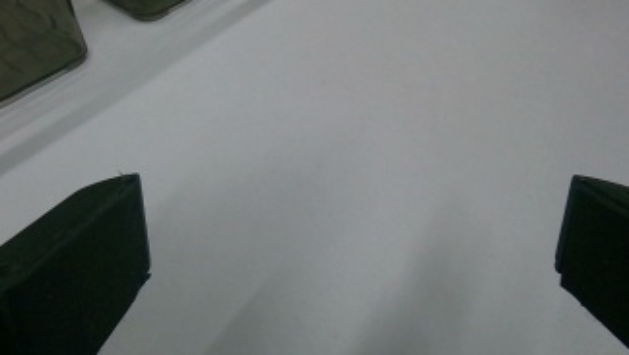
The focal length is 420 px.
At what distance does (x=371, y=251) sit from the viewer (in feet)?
0.487

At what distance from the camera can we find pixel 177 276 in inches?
5.36

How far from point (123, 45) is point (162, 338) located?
14.1 cm

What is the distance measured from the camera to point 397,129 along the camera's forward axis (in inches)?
7.24

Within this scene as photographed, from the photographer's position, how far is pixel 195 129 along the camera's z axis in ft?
0.567

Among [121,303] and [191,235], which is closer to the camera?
[121,303]

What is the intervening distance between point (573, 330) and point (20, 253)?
0.506ft

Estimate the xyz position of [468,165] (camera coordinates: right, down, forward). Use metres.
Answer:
(0.064, -0.005, 0.176)

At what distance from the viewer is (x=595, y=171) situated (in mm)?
181

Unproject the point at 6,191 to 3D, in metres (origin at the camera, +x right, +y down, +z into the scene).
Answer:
(-0.108, 0.005, 0.148)

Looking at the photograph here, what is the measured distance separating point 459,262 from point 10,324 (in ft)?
0.431

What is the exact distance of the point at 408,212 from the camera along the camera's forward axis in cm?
15.9

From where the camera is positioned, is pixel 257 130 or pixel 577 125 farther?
pixel 577 125

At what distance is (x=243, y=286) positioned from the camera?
0.448 feet

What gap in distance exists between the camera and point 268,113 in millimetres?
182

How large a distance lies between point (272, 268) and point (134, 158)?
70 millimetres

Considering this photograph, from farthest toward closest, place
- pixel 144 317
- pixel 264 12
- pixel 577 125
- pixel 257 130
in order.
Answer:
1. pixel 264 12
2. pixel 577 125
3. pixel 257 130
4. pixel 144 317

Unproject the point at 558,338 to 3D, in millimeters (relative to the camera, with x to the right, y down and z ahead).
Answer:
(78, 52, 137)

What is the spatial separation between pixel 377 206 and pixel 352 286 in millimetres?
33

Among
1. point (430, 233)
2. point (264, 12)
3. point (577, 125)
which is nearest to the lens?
point (430, 233)

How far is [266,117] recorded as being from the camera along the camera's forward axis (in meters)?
0.180

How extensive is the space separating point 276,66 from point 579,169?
143mm

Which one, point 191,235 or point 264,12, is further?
point 264,12
